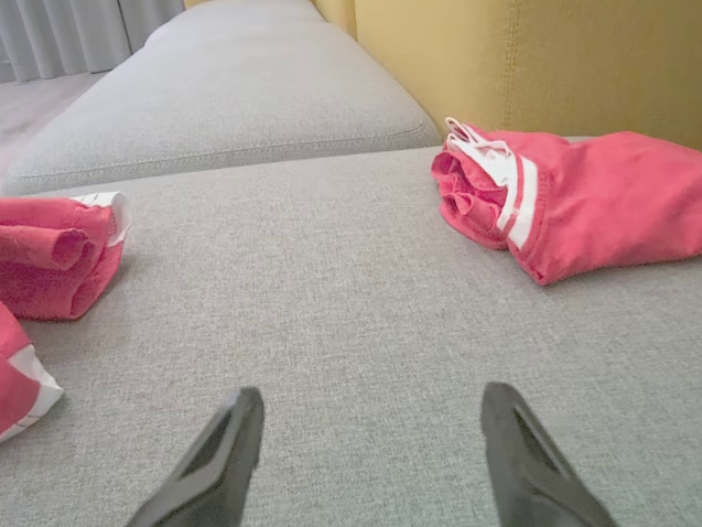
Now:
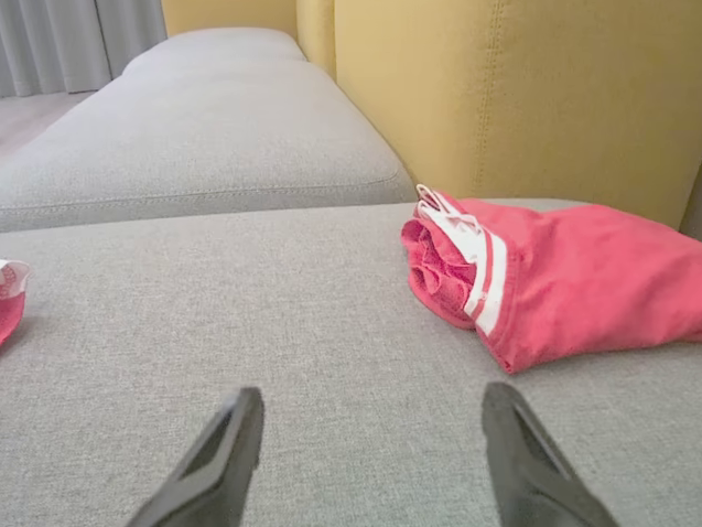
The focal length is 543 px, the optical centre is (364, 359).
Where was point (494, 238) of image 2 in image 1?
[524, 161]
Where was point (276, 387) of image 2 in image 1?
[317, 304]
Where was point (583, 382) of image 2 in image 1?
[615, 291]
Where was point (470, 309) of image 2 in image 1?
[502, 224]
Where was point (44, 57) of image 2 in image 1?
[65, 38]
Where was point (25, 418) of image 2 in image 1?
[89, 337]
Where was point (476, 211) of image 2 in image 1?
[506, 138]
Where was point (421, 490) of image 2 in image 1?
[460, 386]
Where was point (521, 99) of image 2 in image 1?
[548, 37]
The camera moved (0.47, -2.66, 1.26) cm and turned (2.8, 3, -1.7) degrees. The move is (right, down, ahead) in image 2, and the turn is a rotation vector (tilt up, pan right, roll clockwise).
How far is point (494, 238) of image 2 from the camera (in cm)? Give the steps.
In image 1: (524, 161)
Lens distortion: small
Without the rotation = (524, 161) rotated by (-2.8, -3, 1.7) degrees = (496, 197)
Disparity in y = 197 - 238 = -41 px
Pixels from centre = 197 - 359 = -162 px
Depth = (focal length * move down - pixels from centre * move ahead) / disparity = (543 * (-2.66) - (-162) * 1.26) / (-41) = (-1444.38 - (-204.12)) / (-41) = -1240.26 / (-41) = 30.3 cm
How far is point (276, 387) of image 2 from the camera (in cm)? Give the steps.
In image 1: (317, 304)
Lens distortion: small
Without the rotation = (317, 304) rotated by (-2.8, -3, 1.7) degrees = (290, 329)
Disparity in y = 329 - 387 = -58 px
Pixels from centre = 329 - 359 = -30 px
Depth = (focal length * move down - pixels from centre * move ahead) / disparity = (543 * (-2.66) - (-30) * 1.26) / (-58) = (-1444.38 - (-37.8)) / (-58) = -1406.58 / (-58) = 24.3 cm
